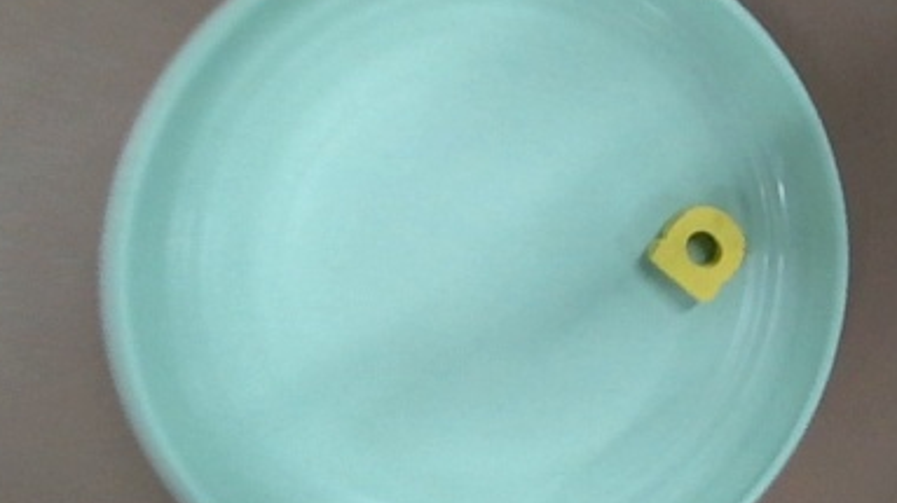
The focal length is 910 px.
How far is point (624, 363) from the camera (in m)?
0.275
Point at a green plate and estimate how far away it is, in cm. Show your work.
Pixel: (284, 373)
Edges: (101, 269), (846, 269)
Size in the image = 846 - 101 = 745 px
Real size ≈ 19.9 cm
Depth = focal length * real size / size in the image = 910 * 19.9 / 745 = 24.3 cm
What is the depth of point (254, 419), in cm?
25.1
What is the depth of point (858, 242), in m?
0.287
